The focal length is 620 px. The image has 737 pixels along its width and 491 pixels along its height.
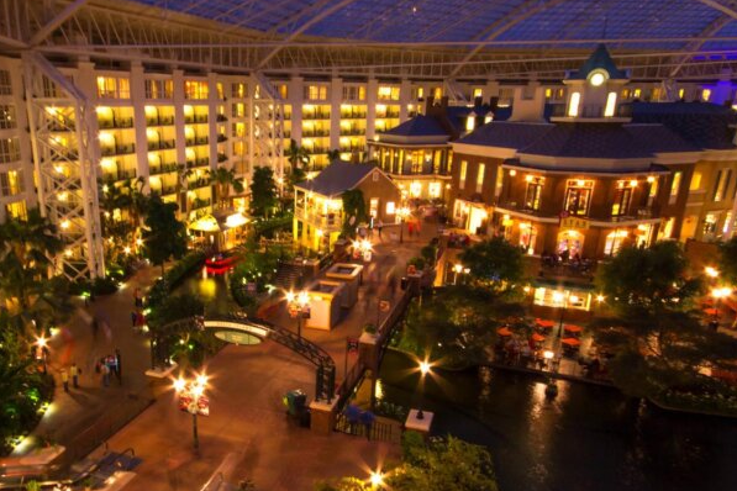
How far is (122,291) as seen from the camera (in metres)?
46.3

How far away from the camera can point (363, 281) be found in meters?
43.7

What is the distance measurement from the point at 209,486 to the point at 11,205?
3307cm

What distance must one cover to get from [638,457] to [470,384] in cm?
898

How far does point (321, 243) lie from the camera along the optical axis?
55.0 metres

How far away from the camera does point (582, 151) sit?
50.2m

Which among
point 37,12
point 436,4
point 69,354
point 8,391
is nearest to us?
point 8,391

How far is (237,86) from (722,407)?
5990 cm

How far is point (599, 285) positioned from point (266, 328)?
794 inches

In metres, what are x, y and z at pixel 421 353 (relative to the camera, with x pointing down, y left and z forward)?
(6.27, -2.87, 36.13)

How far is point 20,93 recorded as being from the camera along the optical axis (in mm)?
41862

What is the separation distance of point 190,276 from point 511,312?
29.6 meters

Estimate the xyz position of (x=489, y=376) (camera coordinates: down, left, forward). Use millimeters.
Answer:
(7641, -6720, 36676)

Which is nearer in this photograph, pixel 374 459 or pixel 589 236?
pixel 374 459

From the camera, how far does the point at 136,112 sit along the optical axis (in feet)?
183

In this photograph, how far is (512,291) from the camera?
39.2m

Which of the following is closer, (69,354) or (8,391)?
(8,391)

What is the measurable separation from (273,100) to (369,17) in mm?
14577

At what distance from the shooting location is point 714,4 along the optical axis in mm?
57271

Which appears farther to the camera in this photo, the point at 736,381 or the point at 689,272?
the point at 689,272

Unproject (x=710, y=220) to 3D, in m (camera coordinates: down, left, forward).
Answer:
(-1.81, -28.54, 59.01)

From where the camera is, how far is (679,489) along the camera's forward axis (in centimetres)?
2744

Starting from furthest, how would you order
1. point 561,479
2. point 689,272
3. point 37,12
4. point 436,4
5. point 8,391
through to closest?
1. point 436,4
2. point 689,272
3. point 37,12
4. point 561,479
5. point 8,391
